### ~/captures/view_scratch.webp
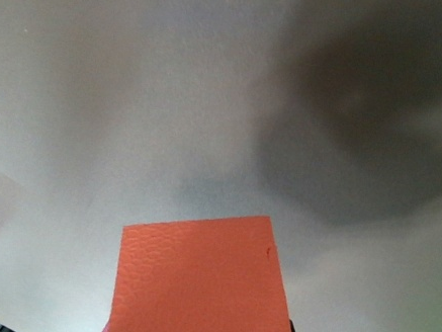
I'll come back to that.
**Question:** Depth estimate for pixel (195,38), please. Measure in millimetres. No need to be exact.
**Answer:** Around 157 millimetres.

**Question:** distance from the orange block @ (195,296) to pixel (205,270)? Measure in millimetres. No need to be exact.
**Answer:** Around 10 millimetres.

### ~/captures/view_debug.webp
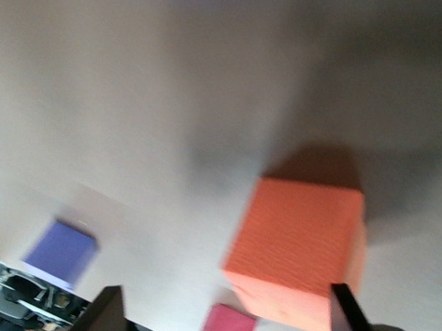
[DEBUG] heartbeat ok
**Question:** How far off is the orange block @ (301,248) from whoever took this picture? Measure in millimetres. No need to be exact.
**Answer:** Around 169 millimetres.

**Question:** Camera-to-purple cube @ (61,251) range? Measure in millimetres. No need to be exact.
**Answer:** Around 462 millimetres.

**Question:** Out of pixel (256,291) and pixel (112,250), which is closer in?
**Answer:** Pixel (256,291).

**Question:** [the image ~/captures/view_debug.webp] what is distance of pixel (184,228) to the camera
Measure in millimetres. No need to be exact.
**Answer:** Around 327 millimetres.

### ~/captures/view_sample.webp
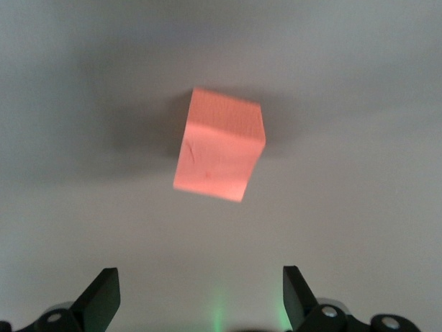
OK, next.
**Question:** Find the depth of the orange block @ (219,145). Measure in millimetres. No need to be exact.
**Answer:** Around 204 millimetres.

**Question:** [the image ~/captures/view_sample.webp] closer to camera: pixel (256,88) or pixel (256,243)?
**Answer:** Pixel (256,88).

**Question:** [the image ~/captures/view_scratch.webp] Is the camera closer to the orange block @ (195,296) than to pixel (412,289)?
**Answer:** Yes.

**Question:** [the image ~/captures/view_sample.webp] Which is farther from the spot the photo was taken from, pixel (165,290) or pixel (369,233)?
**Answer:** Pixel (165,290).

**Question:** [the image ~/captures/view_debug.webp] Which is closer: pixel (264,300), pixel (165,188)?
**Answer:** Pixel (264,300).

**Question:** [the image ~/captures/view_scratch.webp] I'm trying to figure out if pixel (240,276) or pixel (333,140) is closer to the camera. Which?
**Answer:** Pixel (240,276).

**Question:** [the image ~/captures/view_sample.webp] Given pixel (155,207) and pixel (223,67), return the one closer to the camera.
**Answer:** Pixel (223,67).

